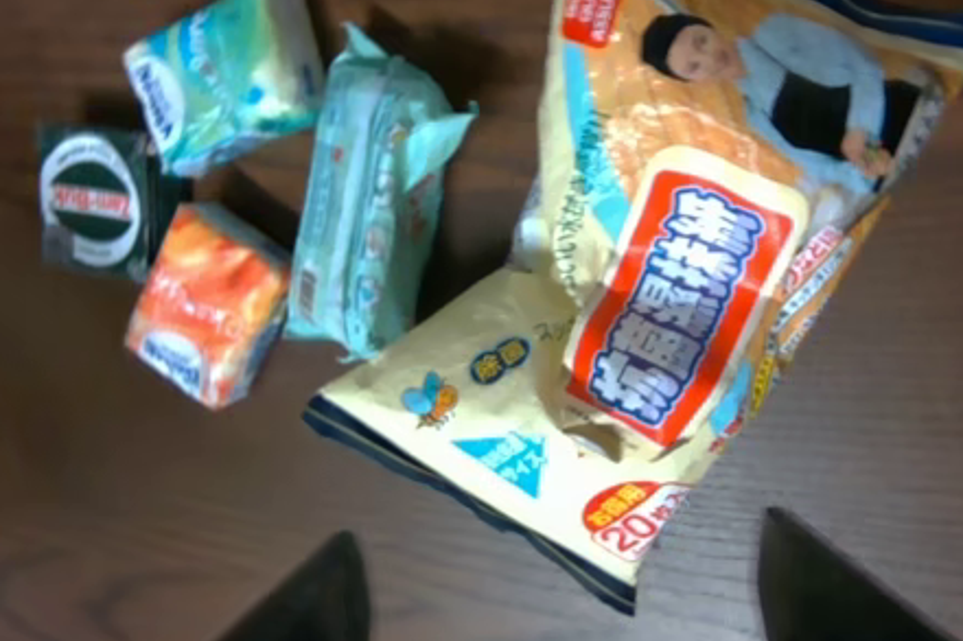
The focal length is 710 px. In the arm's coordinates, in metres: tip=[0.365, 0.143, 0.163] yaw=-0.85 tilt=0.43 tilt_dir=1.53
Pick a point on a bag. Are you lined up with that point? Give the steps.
Bag: pixel (751, 90)
Where the gripper would land: (673, 388)
Offset right in the image ≈ 0.018 m
Offset up in the image ≈ 0.083 m
Image right, in the arm's axes = (cos(yaw), sin(yaw)) = (cos(-0.85), sin(-0.85)) = (0.660, -0.751)
Image up, in the arm's axes = (-sin(yaw), cos(yaw)) = (0.751, 0.660)
Move = offset right × image right + offset up × image up = 0.018 × (0.660, -0.751) + 0.083 × (0.751, 0.660) = (0.074, 0.041) m
Target = tip + move = (0.365, 0.143) + (0.074, 0.041) = (0.439, 0.184) m
Distance to move = √(0.074² + 0.041²) = 0.085 m
Lined up (within 0.02 m)? 0.085 ≥ 0.02, so no
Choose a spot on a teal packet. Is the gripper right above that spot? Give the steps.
Teal packet: pixel (390, 130)
Where the gripper would land: (673, 388)
Offset right in the image ≈ -0.092 m
Offset up in the image ≈ 0.077 m
Image right, in the arm's axes = (cos(yaw), sin(yaw)) = (cos(-0.85), sin(-0.85)) = (0.660, -0.751)
Image up, in the arm's axes = (-sin(yaw), cos(yaw)) = (0.751, 0.660)
Move = offset right × image right + offset up × image up = -0.092 × (0.660, -0.751) + 0.077 × (0.751, 0.660) = (-0.003, 0.120) m
Target = tip + move = (0.365, 0.143) + (-0.003, 0.120) = (0.362, 0.263) m
Distance to move = √((-0.003)² + 0.120²) = 0.120 m
Lined up (within 0.02 m)? 0.120 ≥ 0.02, so no
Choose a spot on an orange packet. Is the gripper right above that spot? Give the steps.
Orange packet: pixel (206, 320)
Where the gripper would land: (673, 388)
Offset right in the image ≈ -0.193 m
Offset up in the image ≈ 0.008 m
Image right, in the arm's axes = (cos(yaw), sin(yaw)) = (cos(-0.85), sin(-0.85)) = (0.660, -0.751)
Image up, in the arm's axes = (-sin(yaw), cos(yaw)) = (0.751, 0.660)
Move = offset right × image right + offset up × image up = -0.193 × (0.660, -0.751) + 0.008 × (0.751, 0.660) = (-0.121, 0.150) m
Target = tip + move = (0.365, 0.143) + (-0.121, 0.150) = (0.244, 0.293) m
Distance to move = √((-0.121)² + 0.150²) = 0.193 m
Lined up (within 0.02 m)? 0.193 ≥ 0.02, so no
